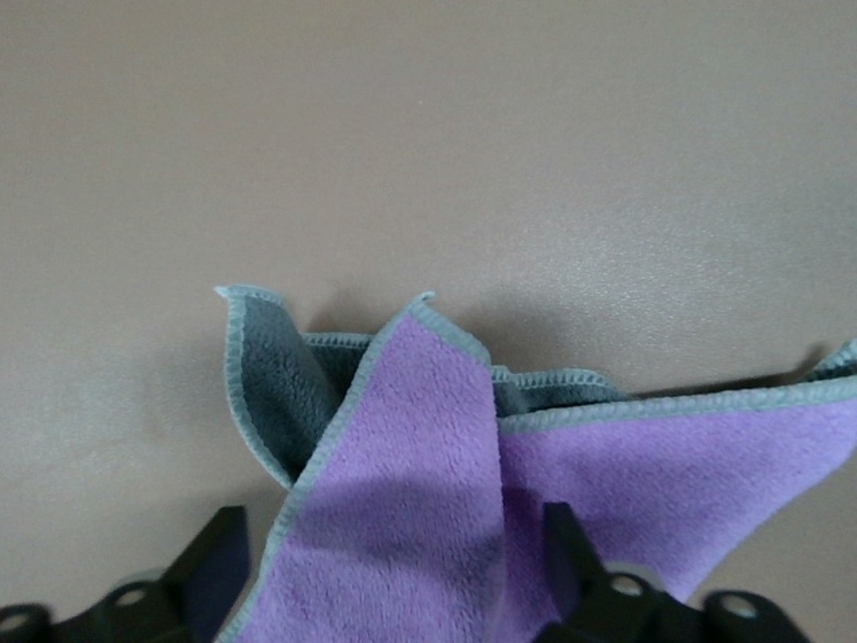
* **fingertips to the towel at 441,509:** 21 mm
